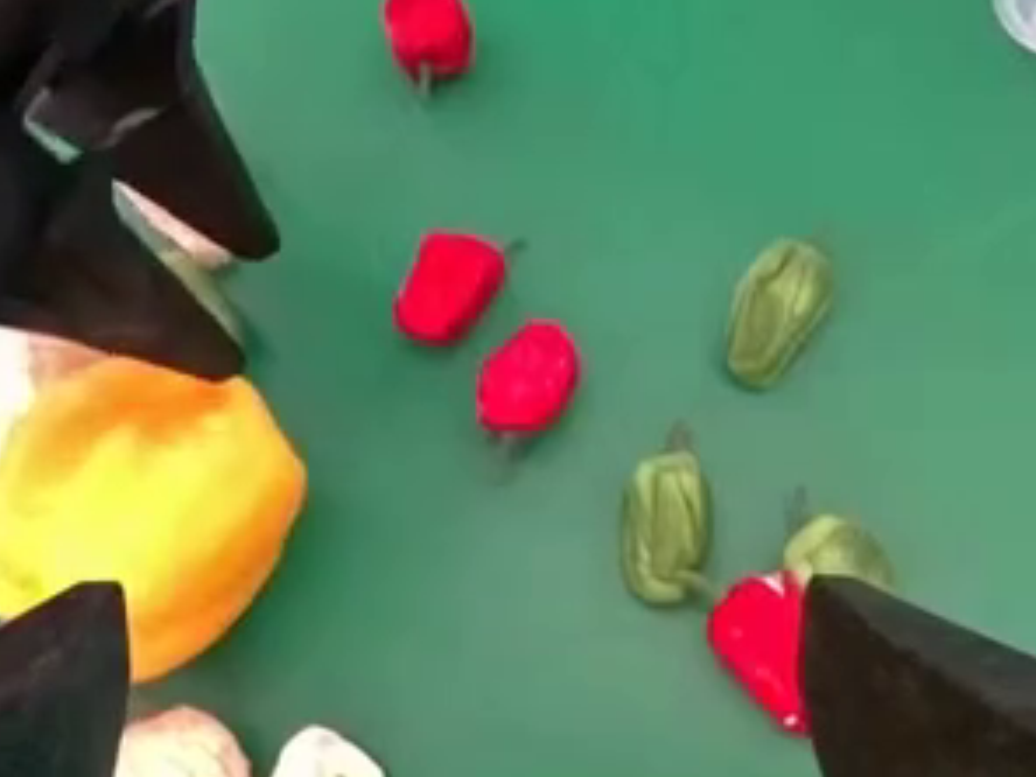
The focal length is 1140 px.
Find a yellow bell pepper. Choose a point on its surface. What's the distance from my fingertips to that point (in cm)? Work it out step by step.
Where the fingertips would meet: at (472, 636), depth ≈ 10.9 cm
Yellow bell pepper: at (148, 481), depth ≈ 29.4 cm
Ahead = object depth − fingertip depth = 29.4 − 10.9 = 18.5 cm
Right of the fingertips ≈ -6.5 cm
Down from the fingertips ≈ -0.9 cm
Distance = √(ahead² + right² + down²) = √(18.5² + (-6.5)² + (-0.9)²) = 19.6 cm
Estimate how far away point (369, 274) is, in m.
0.37
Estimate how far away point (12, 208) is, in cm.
20.9
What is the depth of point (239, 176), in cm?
31.2
